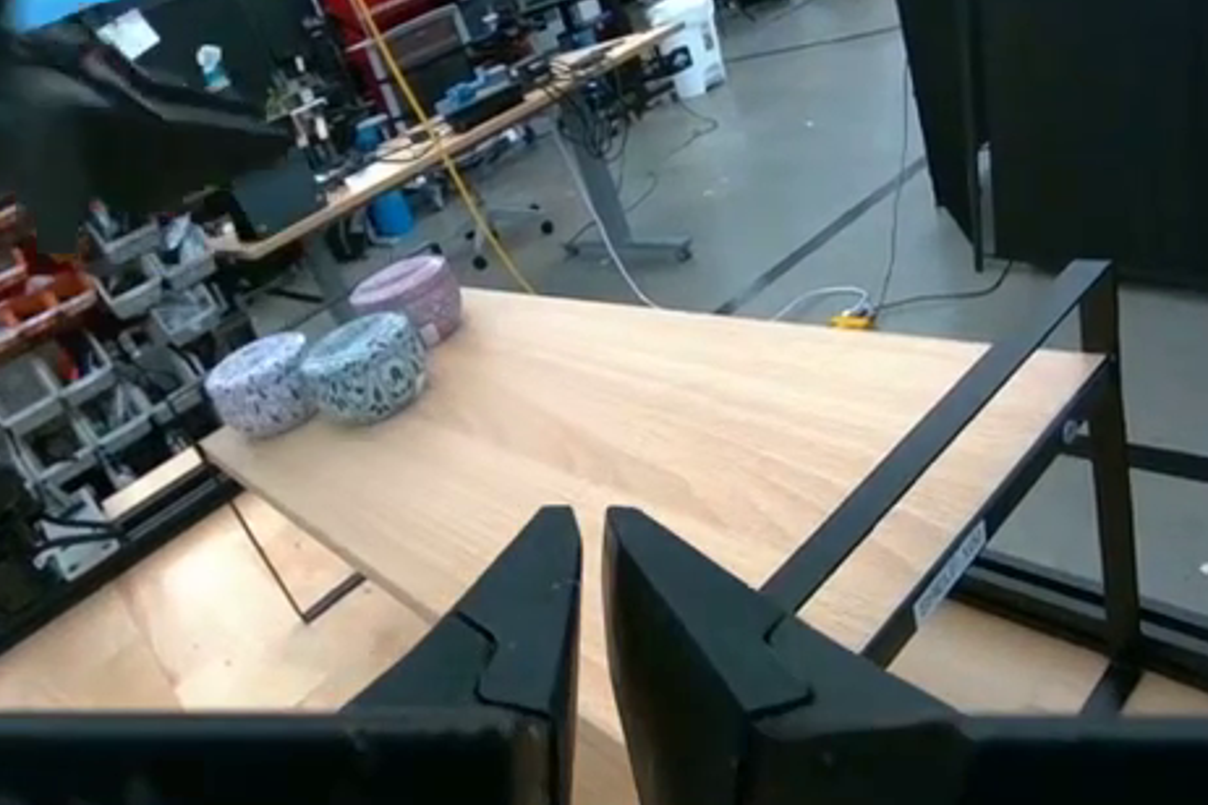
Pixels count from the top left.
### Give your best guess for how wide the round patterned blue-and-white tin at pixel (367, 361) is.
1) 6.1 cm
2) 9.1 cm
1

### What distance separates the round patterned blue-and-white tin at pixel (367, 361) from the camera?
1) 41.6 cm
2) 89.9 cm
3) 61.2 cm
1

